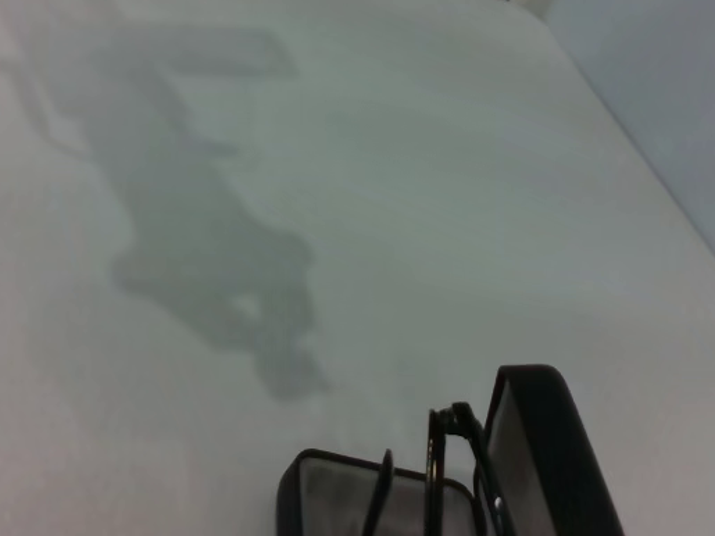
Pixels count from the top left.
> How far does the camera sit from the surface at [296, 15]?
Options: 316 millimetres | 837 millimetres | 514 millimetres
514 millimetres
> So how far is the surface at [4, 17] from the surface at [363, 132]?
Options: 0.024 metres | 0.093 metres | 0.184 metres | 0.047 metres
0.184 metres
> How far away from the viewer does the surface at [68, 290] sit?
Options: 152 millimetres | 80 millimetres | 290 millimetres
290 millimetres
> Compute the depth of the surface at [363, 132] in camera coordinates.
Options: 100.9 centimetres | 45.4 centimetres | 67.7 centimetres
45.4 centimetres
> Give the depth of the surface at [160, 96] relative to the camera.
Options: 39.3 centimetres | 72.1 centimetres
39.3 centimetres
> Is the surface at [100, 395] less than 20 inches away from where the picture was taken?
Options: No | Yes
Yes
